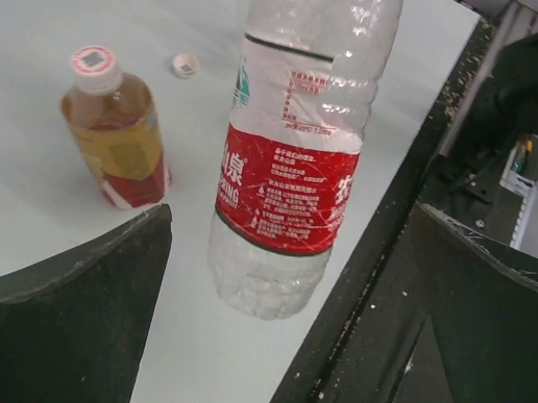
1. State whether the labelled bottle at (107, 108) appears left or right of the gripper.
left
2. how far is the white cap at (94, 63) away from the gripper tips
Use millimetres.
201
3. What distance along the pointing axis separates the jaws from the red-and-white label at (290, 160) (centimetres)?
2.3
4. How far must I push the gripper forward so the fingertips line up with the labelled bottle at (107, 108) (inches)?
5.4
